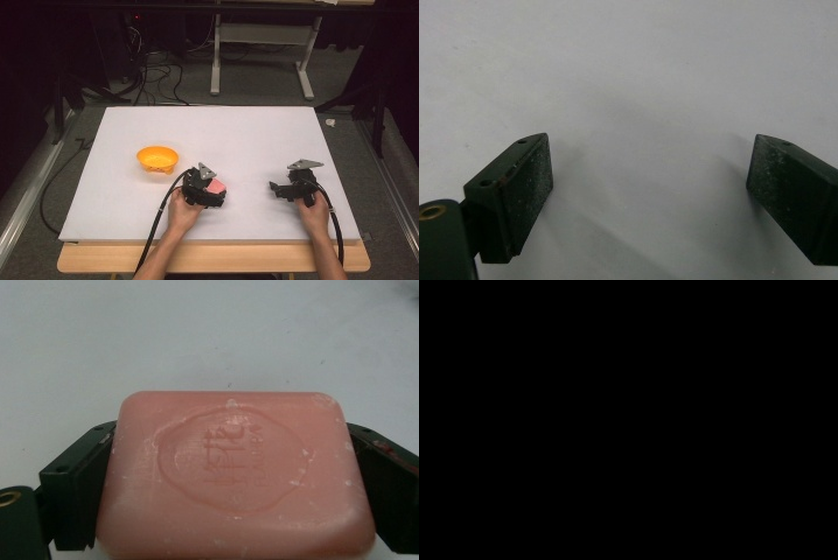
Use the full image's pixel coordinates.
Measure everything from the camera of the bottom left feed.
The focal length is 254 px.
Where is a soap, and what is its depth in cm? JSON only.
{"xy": [235, 474], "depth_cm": 6.9}
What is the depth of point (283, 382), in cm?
12.9
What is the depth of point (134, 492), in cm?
6.7
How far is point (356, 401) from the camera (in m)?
0.124
